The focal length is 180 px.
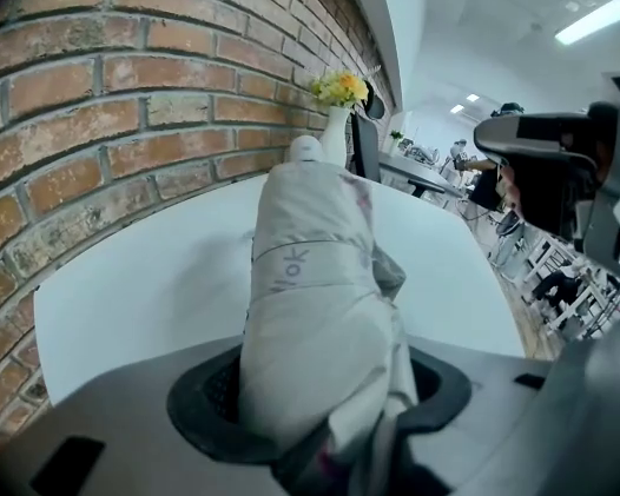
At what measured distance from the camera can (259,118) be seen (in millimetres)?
361

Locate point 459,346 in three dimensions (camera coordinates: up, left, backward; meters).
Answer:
(-0.110, -0.162, -0.144)

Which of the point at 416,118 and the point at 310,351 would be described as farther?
the point at 416,118

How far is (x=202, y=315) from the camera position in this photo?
0.150 meters

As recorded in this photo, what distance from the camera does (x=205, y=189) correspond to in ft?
1.082

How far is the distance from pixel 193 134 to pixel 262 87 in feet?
0.656

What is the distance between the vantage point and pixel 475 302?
204 millimetres

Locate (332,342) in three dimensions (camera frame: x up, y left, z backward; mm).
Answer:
(-33, -8, -57)

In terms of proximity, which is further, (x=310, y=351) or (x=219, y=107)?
(x=219, y=107)

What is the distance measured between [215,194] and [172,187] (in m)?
0.084

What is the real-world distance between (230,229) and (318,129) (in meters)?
0.582

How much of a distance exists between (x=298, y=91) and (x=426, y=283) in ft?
1.904

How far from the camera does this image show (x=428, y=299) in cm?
20.2

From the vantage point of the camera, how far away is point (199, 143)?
27.0 cm

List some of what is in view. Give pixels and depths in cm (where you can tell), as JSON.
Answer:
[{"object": "umbrella", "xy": [314, 296], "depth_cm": 6.7}, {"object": "table", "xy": [143, 286]}]

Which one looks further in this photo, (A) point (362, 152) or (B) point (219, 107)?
(A) point (362, 152)

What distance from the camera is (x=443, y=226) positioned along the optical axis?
1.311 ft

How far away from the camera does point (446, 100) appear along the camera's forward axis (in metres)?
2.941
